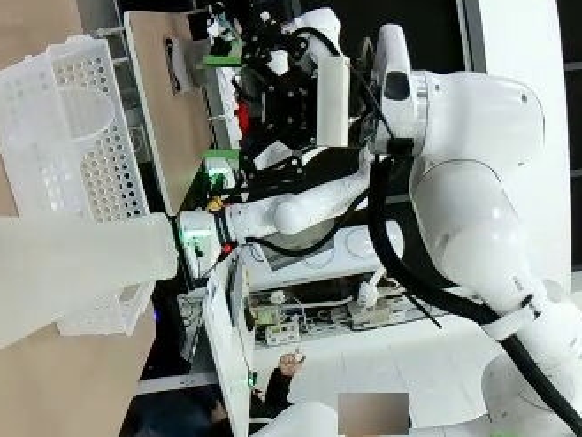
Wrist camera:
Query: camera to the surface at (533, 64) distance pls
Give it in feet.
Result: 14.1
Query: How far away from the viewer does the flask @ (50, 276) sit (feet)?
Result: 1.4
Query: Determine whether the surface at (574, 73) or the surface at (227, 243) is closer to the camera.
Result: surface at (227, 243)
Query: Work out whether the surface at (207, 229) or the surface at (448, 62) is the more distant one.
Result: surface at (448, 62)
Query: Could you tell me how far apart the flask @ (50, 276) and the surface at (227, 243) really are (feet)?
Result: 5.3
